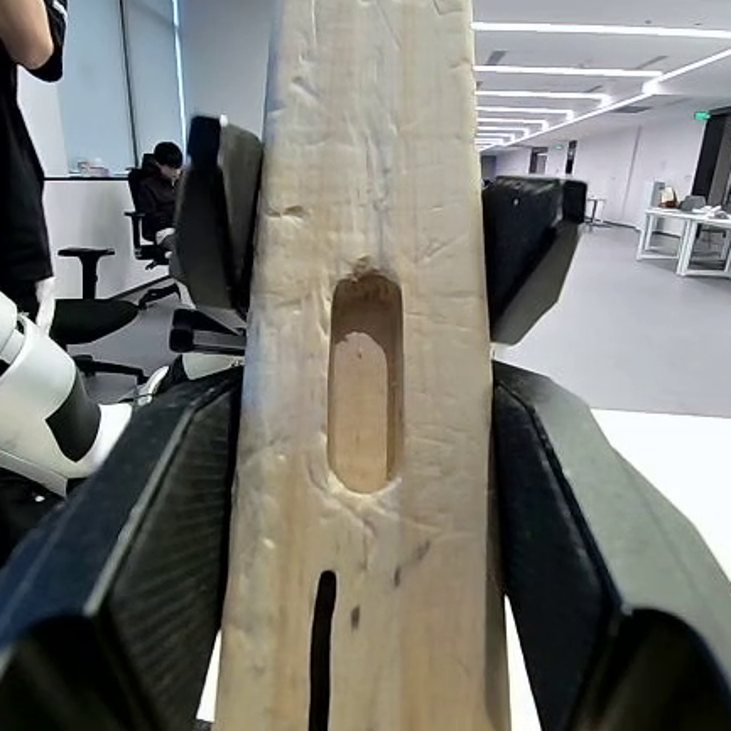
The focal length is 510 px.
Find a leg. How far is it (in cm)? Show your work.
Location: (367, 379)
Endpoints: (252, 325), (487, 325)
Size in the image = 487 − 252 = 235 px
Physical size ≈ 3.8 cm
Distance = focal length × physical size / size in the image = 510 × 3.8 / 235 = 8.2 cm
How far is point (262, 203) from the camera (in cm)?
8.9
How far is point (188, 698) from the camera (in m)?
0.07
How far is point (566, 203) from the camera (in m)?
0.07
